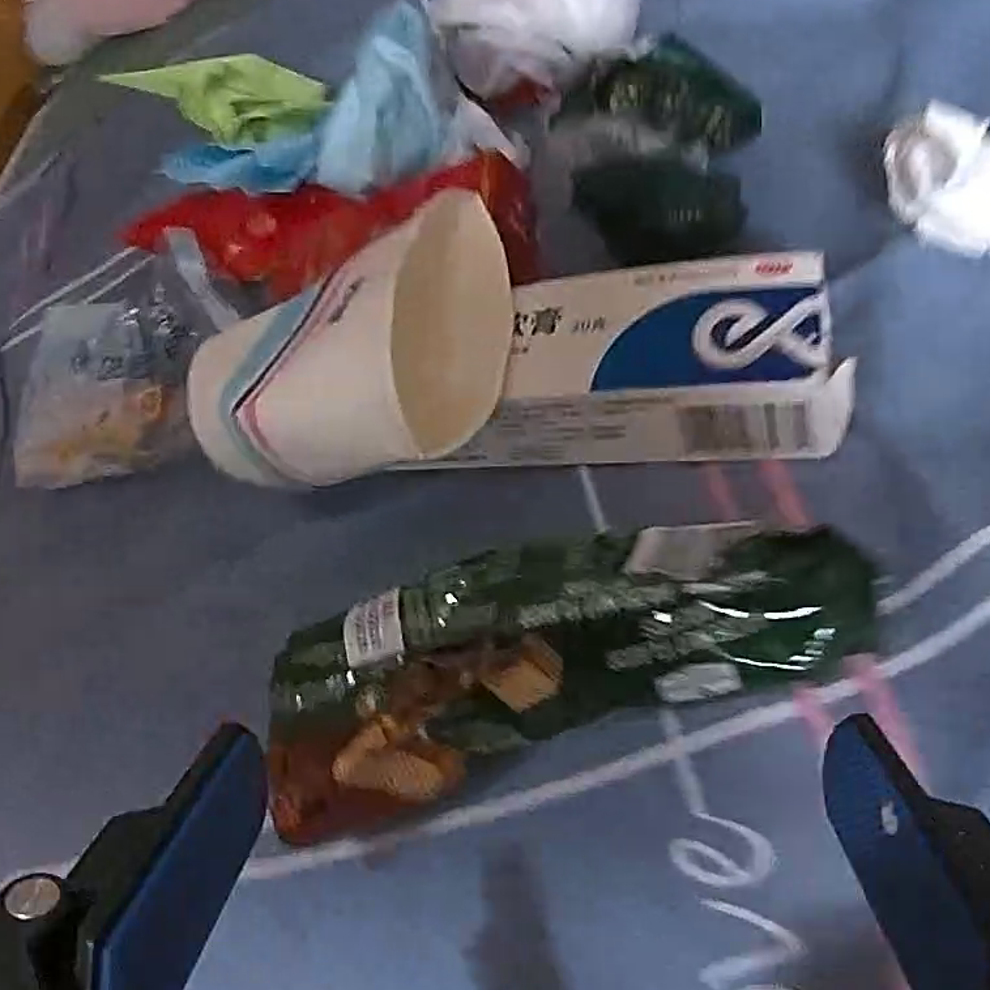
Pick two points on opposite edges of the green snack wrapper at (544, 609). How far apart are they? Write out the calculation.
Physical size: about 4.2 cm
Endpoints: (522, 545), (584, 725)
Size in pixels = sqrt((584 - 522)^2 + (725 - 545)^2) = 190 px
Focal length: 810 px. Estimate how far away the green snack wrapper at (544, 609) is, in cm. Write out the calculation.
Distance from the camera = focal length * physical size / size in pixels = 810 * 4.2 / 190 = 17.9 cm
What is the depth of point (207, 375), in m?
0.212
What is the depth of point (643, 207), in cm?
20.2
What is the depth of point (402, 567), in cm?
21.7
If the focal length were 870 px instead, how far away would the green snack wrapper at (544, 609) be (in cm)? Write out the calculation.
Distance from the camera = focal length * physical size / size in pixels = 870 * 4.2 / 190 = 19.2 cm
